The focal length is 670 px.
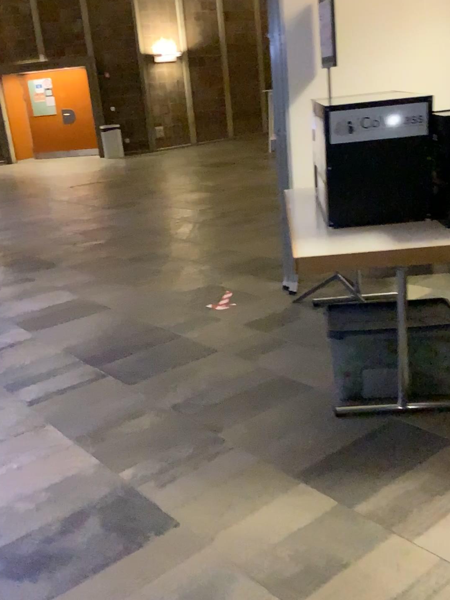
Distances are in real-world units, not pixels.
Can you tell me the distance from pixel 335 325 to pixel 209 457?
86 centimetres

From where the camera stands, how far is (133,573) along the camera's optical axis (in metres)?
2.02

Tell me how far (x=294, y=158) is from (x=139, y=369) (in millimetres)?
1729

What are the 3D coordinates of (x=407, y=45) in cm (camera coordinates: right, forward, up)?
(113, 415, 157)

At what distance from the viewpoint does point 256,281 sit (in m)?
4.83

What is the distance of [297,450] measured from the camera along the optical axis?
2.62m

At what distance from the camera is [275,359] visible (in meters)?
3.48

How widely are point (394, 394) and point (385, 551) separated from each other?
96 cm

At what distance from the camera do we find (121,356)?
3.70 metres

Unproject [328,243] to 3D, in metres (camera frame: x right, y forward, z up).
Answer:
(0.42, 2.74, 0.23)

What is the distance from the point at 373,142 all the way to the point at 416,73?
64.5 inches

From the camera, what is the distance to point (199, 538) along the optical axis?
2.15 m

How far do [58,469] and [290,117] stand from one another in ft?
8.97

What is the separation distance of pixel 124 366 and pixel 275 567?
1787 millimetres

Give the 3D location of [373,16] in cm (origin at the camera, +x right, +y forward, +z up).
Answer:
(91, 413, 173)

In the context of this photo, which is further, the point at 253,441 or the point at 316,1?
the point at 316,1

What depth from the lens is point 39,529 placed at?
227 cm

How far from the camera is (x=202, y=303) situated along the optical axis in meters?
4.46

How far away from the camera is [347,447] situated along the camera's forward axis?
8.54 ft
